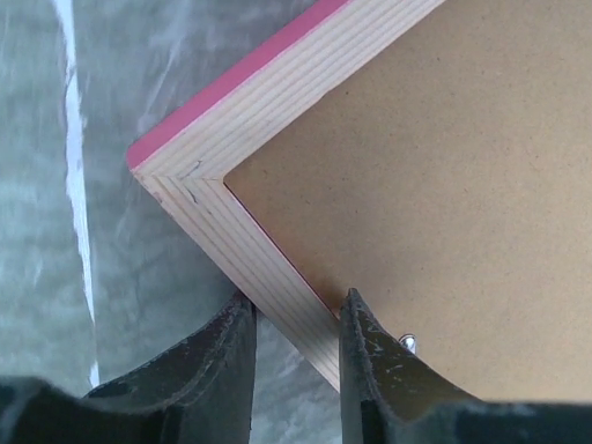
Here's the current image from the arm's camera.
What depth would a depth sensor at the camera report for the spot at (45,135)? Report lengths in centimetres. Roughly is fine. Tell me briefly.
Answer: Depth: 12 cm.
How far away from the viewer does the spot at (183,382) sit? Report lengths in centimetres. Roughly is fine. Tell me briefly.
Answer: Roughly 8 cm from the viewpoint.
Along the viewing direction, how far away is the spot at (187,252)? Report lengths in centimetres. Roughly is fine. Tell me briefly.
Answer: 14 cm, roughly.
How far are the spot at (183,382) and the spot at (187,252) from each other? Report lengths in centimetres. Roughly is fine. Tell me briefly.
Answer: approx 7 cm
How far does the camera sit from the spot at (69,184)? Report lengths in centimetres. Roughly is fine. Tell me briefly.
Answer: About 12 cm.
